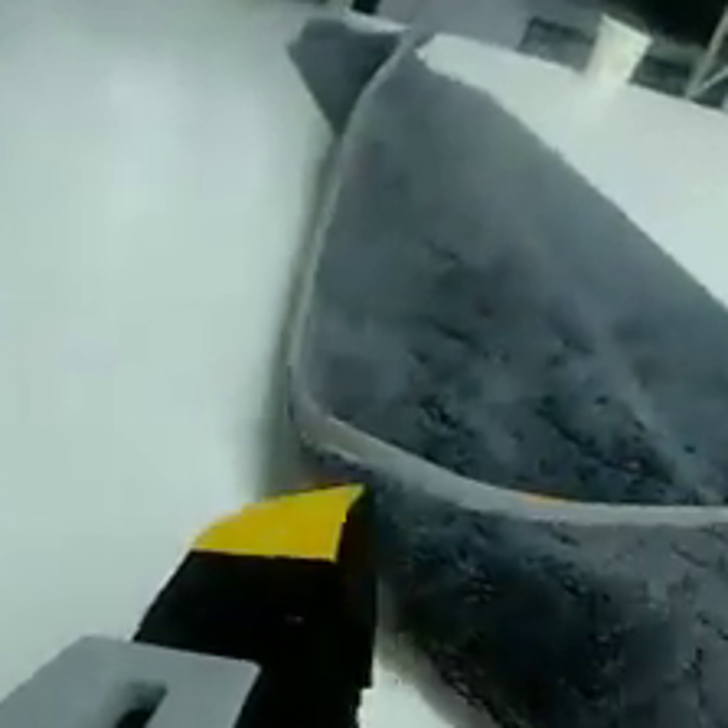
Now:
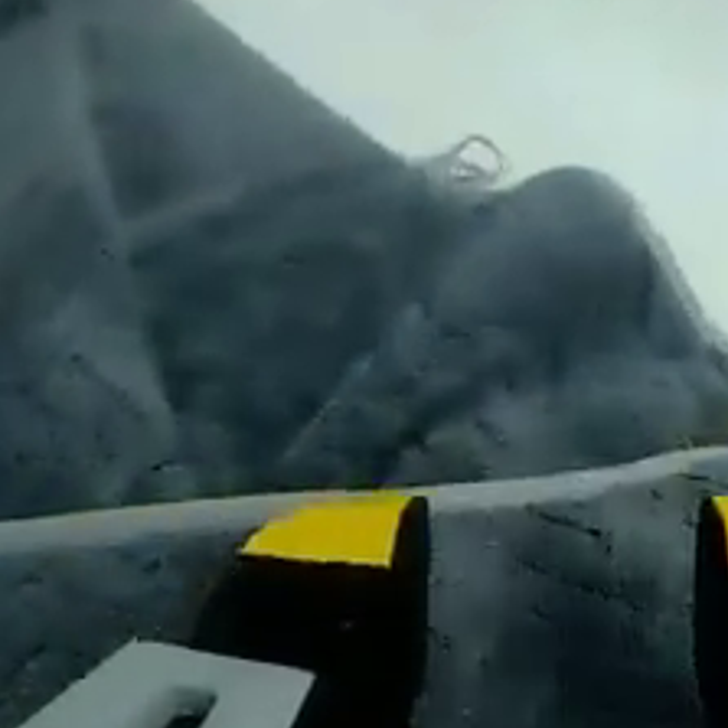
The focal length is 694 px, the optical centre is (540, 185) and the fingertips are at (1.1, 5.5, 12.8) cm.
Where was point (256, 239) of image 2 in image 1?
[659, 347]
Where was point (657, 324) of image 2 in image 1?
out of view
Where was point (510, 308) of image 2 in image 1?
out of view
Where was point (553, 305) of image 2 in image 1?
out of view
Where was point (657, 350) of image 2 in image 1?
out of view
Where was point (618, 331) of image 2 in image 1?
out of view
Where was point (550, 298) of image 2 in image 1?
out of view
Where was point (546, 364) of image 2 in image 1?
out of view
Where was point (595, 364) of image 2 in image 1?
out of view
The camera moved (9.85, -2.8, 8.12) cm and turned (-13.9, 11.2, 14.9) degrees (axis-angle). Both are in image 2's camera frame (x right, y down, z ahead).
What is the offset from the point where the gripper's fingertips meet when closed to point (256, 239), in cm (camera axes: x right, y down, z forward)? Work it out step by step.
Same point in image 1: (659, 347)
Lens distortion: too large to triangulate
Estimated depth ≈ 22.4 cm
Right of the camera ≈ -9.8 cm
Down from the camera ≈ 1.9 cm
From the fingertips = (right, down, depth) - fingertips = (-9.8, 1.9, 22.4) - (1.1, 5.5, 12.8) = (-10.9, -3.6, 9.6) cm
If I closed now, would that point be between the fingertips? no
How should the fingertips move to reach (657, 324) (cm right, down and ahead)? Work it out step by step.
Same point in image 1: out of view, so can't triangulate
Estimated depth ≈ 21.6 cm
Right of the camera = (x - centre x) · depth / focal length = (657 - 540) · 21.6 / 694 = 3.6 cm
Down from the camera = (y - centre y) · depth / focal length = (324 - 185) · 21.6 / 694 = 4.3 cm
From the fingertips = (right, down, depth) - fingertips = (3.6, 4.3, 21.6) - (1.1, 5.5, 12.8) = (2.5, -1.2, 8.8) cm
If I closed now, would that point be between the fingertips? no
